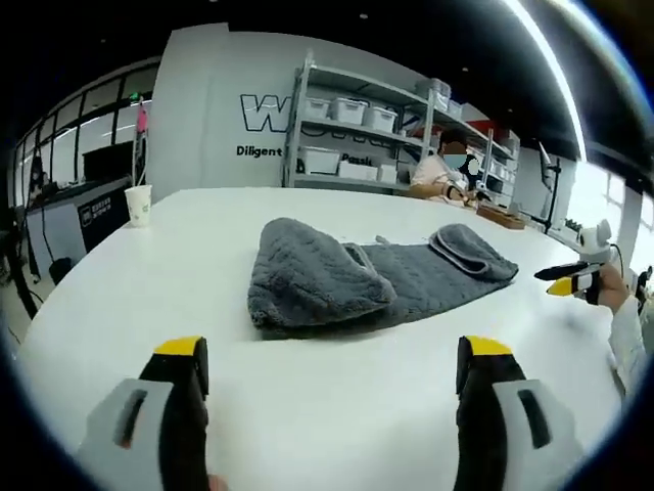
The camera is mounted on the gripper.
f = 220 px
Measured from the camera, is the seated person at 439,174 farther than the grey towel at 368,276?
Yes.
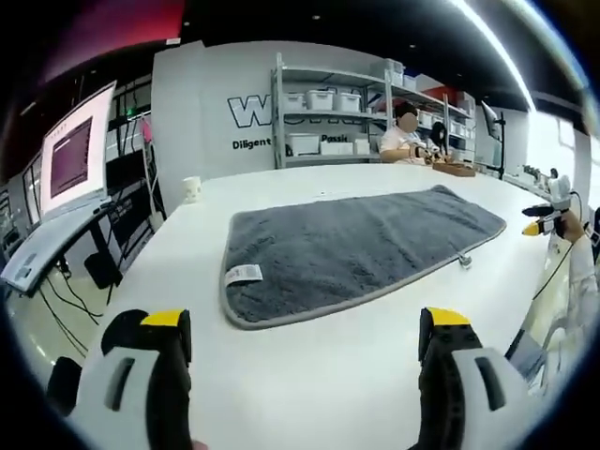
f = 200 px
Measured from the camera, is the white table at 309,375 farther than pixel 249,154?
No.
